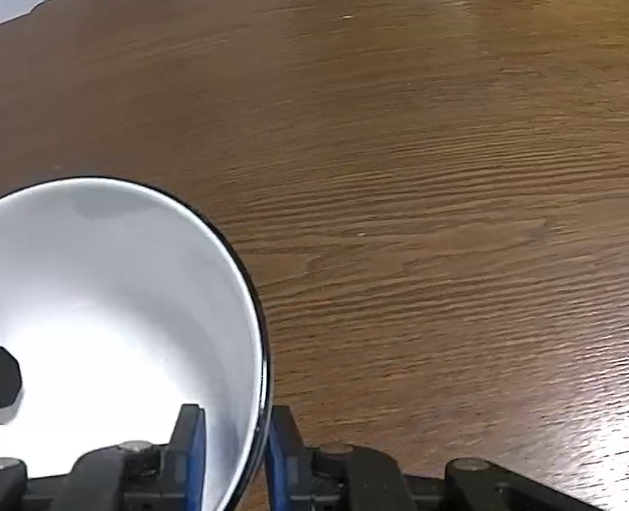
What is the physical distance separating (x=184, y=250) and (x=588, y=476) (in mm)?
178

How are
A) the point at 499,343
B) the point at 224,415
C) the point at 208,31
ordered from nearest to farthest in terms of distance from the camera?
the point at 224,415
the point at 499,343
the point at 208,31

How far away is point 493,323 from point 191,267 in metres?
0.16

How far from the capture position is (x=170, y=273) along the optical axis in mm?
149

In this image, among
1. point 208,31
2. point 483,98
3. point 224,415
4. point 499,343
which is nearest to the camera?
point 224,415

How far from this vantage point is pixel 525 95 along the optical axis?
13.05 inches

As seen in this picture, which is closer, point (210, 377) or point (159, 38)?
point (210, 377)

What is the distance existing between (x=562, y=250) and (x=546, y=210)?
0.078 feet

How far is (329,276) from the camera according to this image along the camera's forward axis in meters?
0.29

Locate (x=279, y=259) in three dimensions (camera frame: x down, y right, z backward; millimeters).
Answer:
(2, -17, -299)

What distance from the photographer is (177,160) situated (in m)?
0.35

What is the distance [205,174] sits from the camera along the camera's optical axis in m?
0.34

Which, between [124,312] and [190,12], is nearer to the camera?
[124,312]

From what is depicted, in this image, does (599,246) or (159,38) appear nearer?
(599,246)

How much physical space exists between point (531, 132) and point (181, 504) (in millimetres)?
285

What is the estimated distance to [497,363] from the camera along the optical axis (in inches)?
9.79

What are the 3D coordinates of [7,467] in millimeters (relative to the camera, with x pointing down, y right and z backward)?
(32, -45, -81)

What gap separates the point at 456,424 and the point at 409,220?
0.10 m

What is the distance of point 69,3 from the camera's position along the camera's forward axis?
0.51 metres

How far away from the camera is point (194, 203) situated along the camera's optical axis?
330mm

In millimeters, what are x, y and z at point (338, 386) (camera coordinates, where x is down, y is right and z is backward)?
(54, 11, -257)

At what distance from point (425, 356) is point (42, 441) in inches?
6.27

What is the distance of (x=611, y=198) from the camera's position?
0.28 meters
